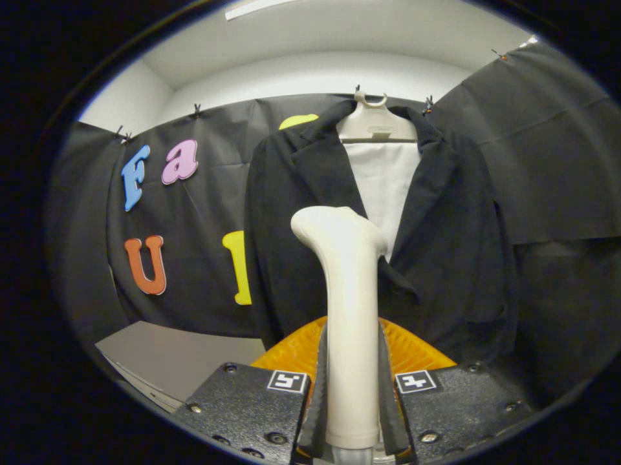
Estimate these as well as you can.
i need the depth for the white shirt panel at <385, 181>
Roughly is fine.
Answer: Approximately 10in.
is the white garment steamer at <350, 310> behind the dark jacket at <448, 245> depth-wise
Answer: No
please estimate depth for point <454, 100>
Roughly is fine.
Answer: It's roughly 20in from the lens.
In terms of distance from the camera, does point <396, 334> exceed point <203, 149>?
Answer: No
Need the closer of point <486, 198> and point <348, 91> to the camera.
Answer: Point <486, 198> is in front.
